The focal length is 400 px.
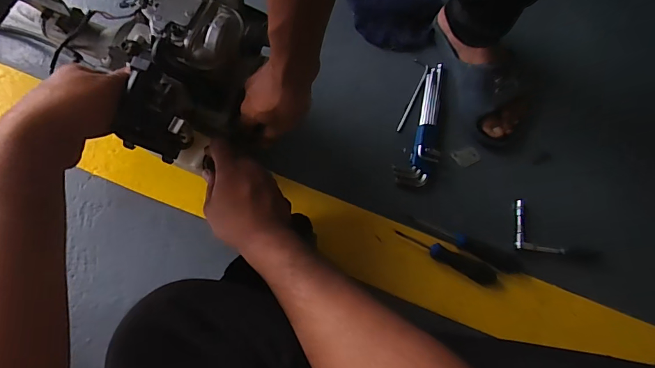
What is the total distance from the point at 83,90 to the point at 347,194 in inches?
15.04

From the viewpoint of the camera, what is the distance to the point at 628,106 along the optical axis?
50.9cm

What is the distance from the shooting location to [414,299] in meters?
0.605

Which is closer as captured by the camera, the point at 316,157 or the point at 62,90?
the point at 62,90

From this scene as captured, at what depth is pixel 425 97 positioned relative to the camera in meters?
0.667

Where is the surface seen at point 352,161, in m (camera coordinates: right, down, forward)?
(0.038, -0.035, 0.618)

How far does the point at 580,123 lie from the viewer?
60.8 cm

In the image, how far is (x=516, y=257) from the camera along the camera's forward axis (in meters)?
0.609

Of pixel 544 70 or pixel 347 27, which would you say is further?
pixel 347 27

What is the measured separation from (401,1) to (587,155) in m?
0.409

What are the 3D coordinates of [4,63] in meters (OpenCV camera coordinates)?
(-0.520, -0.195, 0.649)

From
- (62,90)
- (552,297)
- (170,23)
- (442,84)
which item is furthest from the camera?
(442,84)

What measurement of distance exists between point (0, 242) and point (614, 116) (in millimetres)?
665

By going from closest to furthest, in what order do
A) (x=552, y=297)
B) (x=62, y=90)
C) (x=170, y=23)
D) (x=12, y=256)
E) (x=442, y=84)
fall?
(x=12, y=256), (x=62, y=90), (x=170, y=23), (x=552, y=297), (x=442, y=84)

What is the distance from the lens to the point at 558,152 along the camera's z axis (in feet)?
2.180

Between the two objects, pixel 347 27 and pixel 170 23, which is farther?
pixel 347 27

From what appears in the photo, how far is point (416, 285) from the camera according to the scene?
60.3 centimetres

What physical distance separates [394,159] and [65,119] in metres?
0.429

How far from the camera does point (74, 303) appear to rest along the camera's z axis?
52.5 centimetres

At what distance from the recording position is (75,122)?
1.073 ft

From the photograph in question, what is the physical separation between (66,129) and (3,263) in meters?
0.112

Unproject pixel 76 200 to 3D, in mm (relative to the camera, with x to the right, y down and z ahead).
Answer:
(-355, 23, 568)

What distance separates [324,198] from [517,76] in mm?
367
